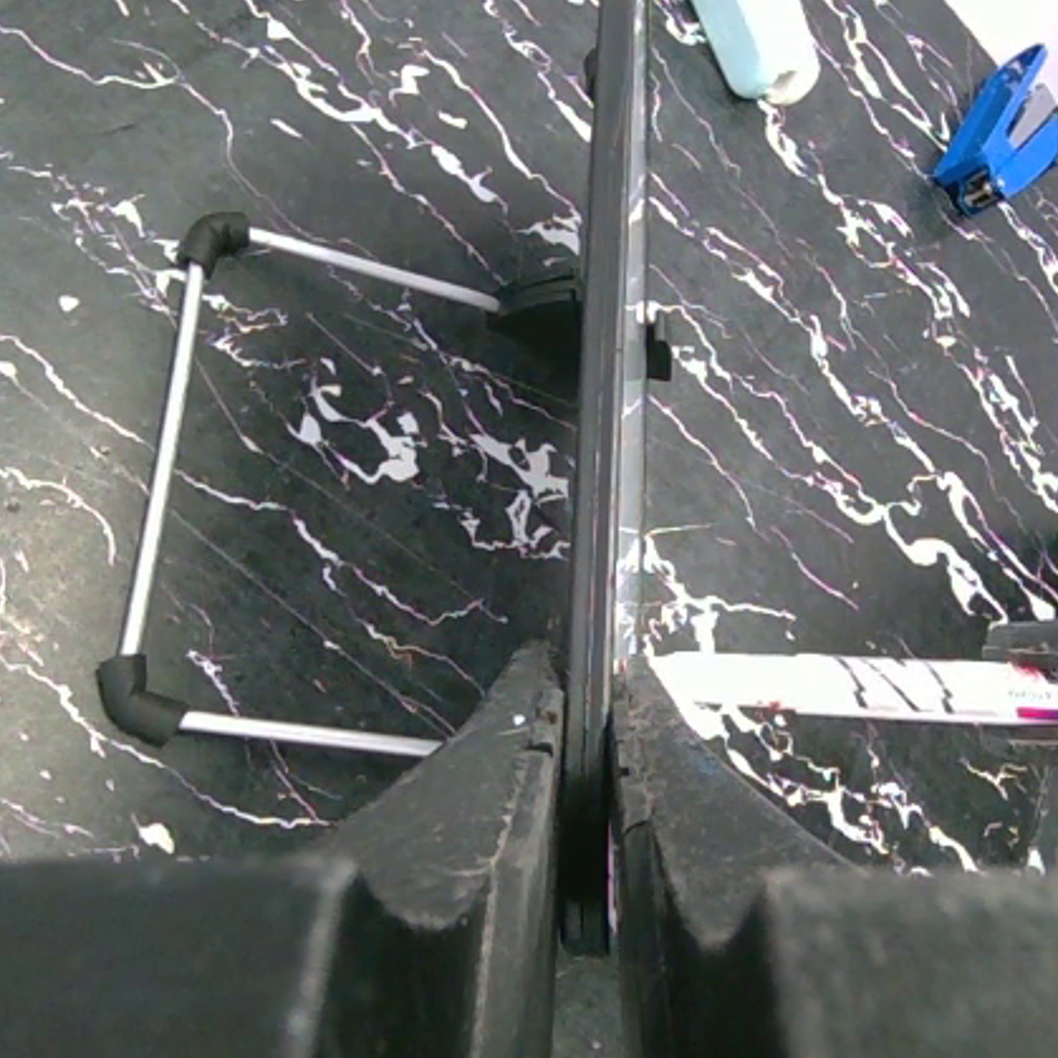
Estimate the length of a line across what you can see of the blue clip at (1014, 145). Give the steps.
Physical span ≈ 5.9 cm
Opposite edges: (974, 98), (1039, 175)
Span in the image = √((1039 − 974)² + (175 − 98)²) = 101 px
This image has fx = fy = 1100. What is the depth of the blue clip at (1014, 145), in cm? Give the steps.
Depth = focal length × physical span ÷ span in the image = 1100 × 5.9 ÷ 101 = 64.3 cm
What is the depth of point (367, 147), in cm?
37.6
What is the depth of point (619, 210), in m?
0.15
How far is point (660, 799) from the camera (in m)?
0.09
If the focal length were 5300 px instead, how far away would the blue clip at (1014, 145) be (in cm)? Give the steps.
Depth = focal length × physical span ÷ span in the image = 5300 × 5.9 ÷ 101 = 309.6 cm
